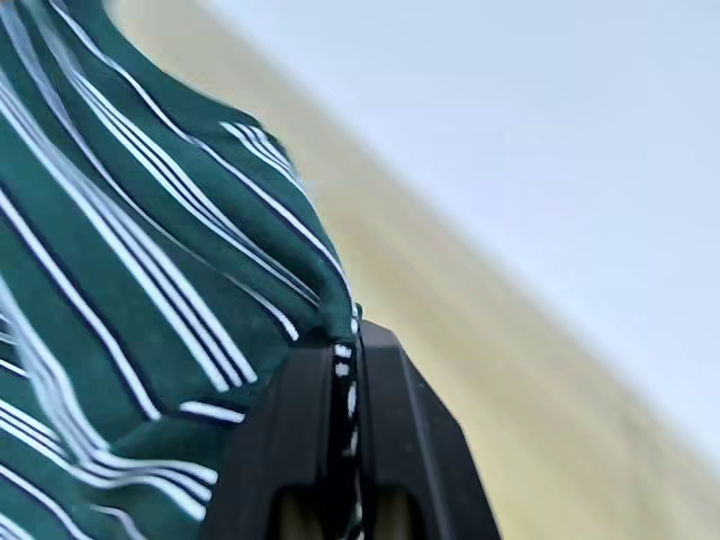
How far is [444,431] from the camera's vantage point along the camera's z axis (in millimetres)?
63

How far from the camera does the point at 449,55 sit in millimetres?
420

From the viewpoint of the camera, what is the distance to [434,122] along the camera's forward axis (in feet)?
1.50

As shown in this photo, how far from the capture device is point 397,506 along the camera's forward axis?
0.05 metres

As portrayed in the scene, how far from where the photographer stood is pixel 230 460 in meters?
0.06

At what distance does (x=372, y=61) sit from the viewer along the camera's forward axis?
1.540 ft

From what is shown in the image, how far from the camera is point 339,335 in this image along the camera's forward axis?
84 millimetres

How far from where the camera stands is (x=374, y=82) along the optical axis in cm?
47.8
